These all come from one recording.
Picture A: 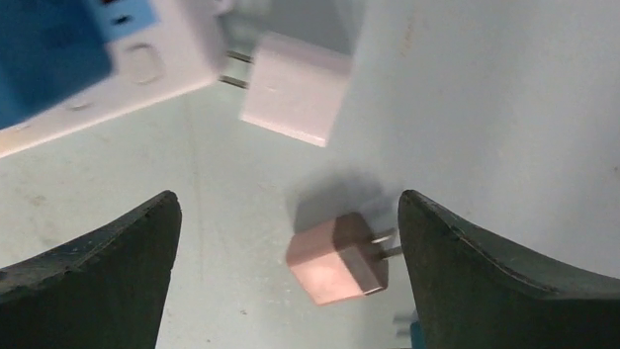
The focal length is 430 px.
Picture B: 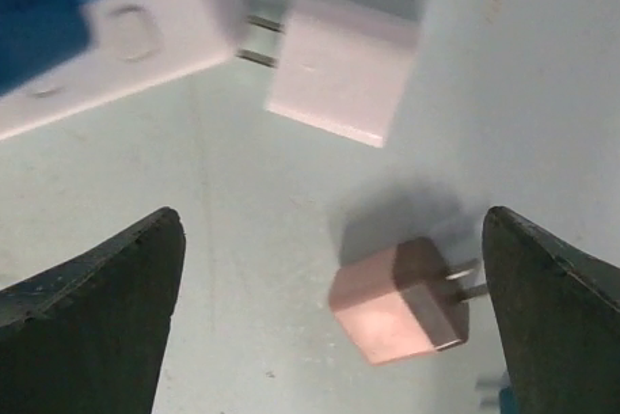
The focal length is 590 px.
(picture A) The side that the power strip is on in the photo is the left.
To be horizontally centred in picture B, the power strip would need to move right.
